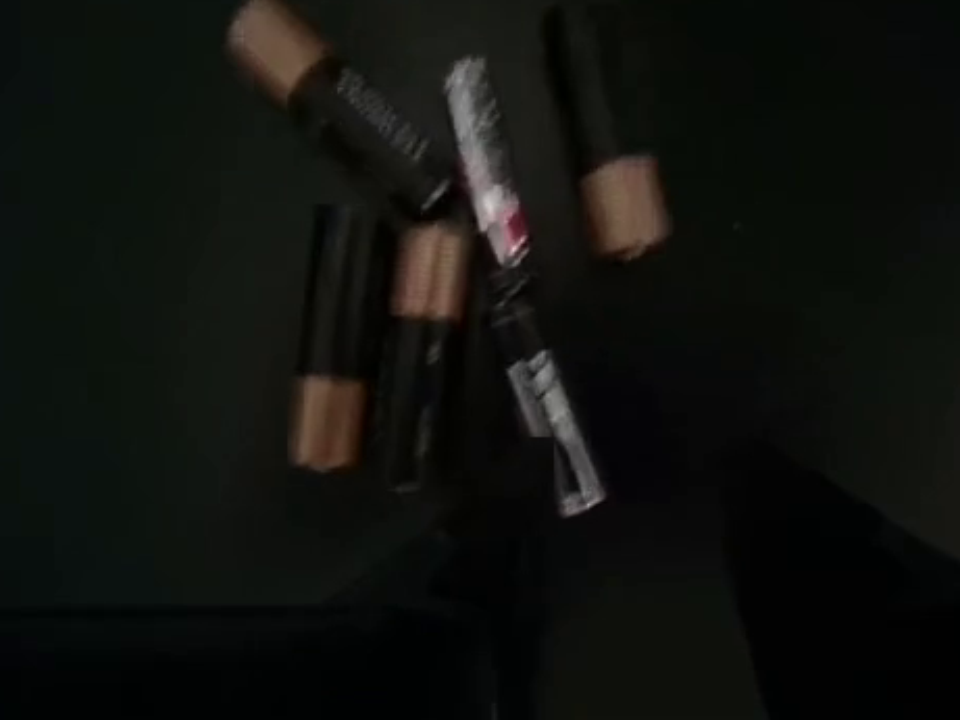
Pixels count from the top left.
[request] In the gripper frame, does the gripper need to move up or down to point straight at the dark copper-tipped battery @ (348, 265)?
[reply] Up.
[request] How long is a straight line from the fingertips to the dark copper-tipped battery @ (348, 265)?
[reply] 64 millimetres.
